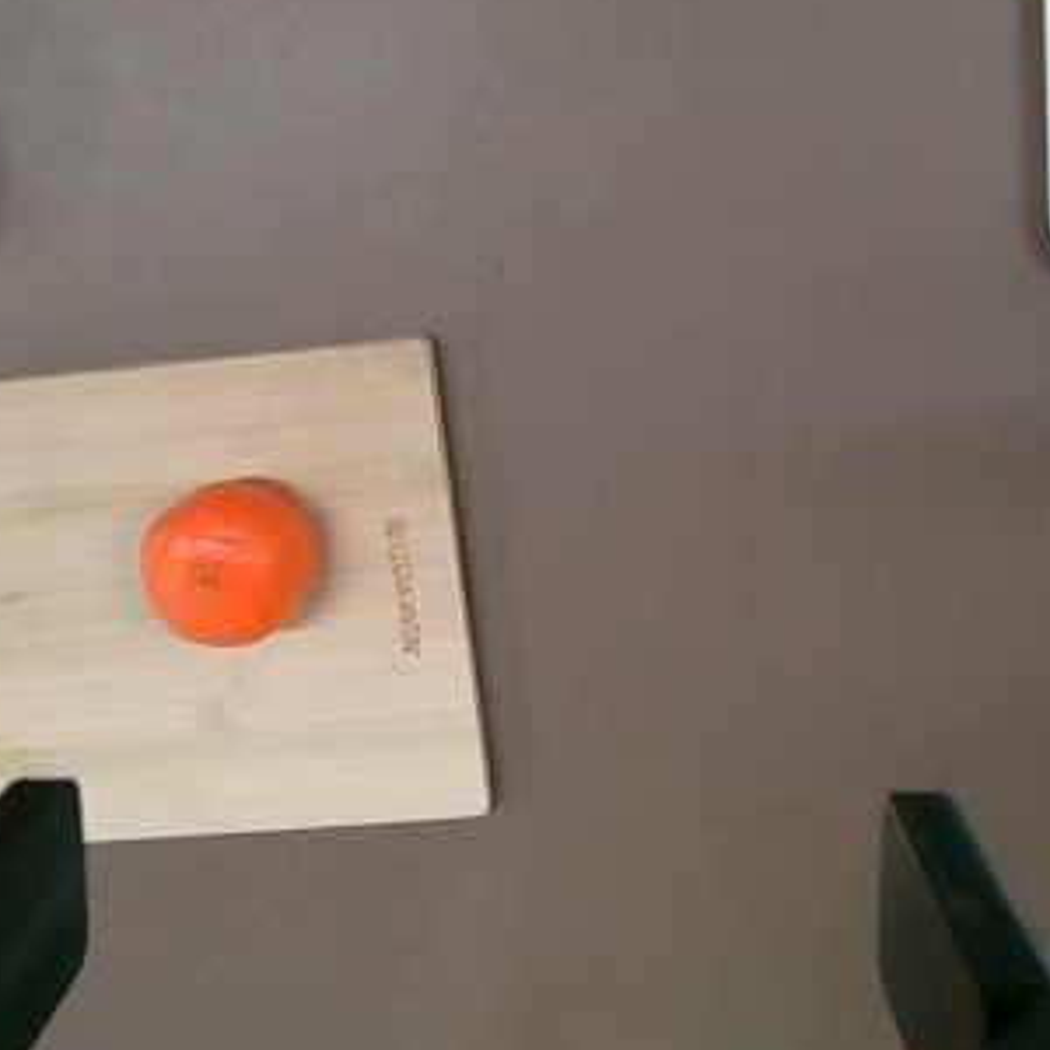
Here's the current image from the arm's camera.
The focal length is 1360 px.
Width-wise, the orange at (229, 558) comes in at 75 mm.
